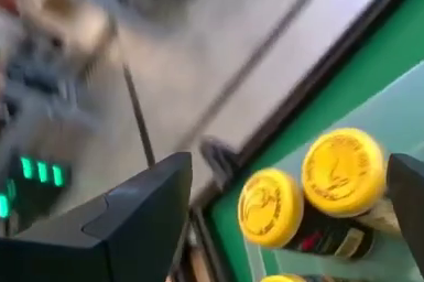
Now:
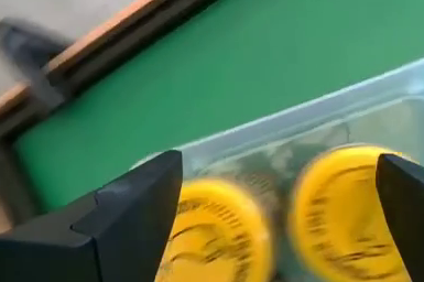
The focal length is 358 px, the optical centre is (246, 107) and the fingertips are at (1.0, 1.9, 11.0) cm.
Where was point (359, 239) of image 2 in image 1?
[334, 178]
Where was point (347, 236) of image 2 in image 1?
[327, 178]
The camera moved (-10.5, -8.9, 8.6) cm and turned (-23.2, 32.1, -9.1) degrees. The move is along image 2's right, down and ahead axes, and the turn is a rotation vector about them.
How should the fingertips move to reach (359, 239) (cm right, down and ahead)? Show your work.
Match in image 1: (334, 178)
Lens distortion: small
With the camera's turn undone = (334, 178) rotated by (23.2, -32.1, 9.1) degrees = (125, 24)
Parallax in x = 125 − 359 = -234 px
Pixels from centre = 125 − 246 = -121 px
Depth = (focal length × move right − pixels from centre × move ahead) / parallax = (358 × (-10.5) − (-121) × 8.6) / (-234) = (-3759 − (-1040.6)) / (-234) = -2718.4 / (-234) = 11.6 cm
Right of the camera = (x − centre x) × depth / focal length = (359 − 246) × 11.6 / 358 = 3.7 cm
Down from the camera = (y − centre y) × depth / focal length = (239 − 107) × 11.6 / 358 = 4.3 cm
Offset = (right, down, depth) − fingertips = (3.7, 4.3, 11.6) − (1.0, 1.9, 11.0) = (2.7, 2.4, 0.6) cm
Between the fingers? no
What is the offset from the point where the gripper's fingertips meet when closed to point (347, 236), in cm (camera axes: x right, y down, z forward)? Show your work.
Match in image 1: (327, 178)
Lens distortion: small
With the camera's turn undone = (327, 178) rotated by (23.2, -32.1, 9.1) degrees = (117, 23)
Parallax in x = 117 − 347 = -230 px
Pixels from centre = 117 − 246 = -129 px
Depth = (focal length × move right − pixels from centre × move ahead) / parallax = (358 × (-10.5) − (-129) × 8.6) / (-230) = (-3759 − (-1109.4)) / (-230) = -2649.6 / (-230) = 11.5 cm
Right of the camera = (x − centre x) × depth / focal length = (347 − 246) × 11.5 / 358 = 3.2 cm
Down from the camera = (y − centre y) × depth / focal length = (236 − 107) × 11.5 / 358 = 4.1 cm
Offset = (right, down, depth) − fingertips = (3.2, 4.1, 11.5) − (1.0, 1.9, 11.0) = (2.2, 2.2, 0.5) cm
Between the fingers? no
